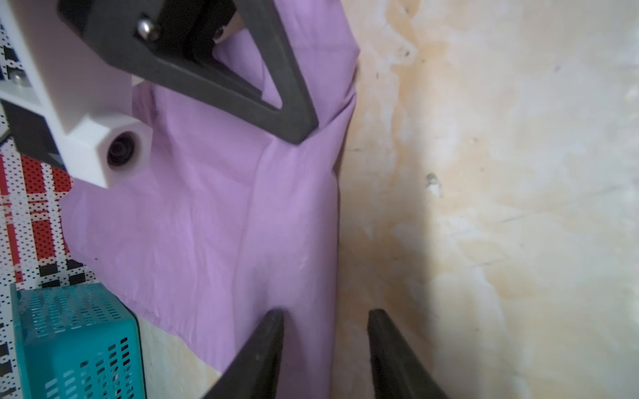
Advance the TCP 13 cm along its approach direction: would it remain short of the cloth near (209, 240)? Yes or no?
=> No
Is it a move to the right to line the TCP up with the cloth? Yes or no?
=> No
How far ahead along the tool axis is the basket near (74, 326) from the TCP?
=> Looks like 12.5 cm.
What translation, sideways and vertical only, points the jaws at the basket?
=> 32.1 cm left and 18.2 cm down.
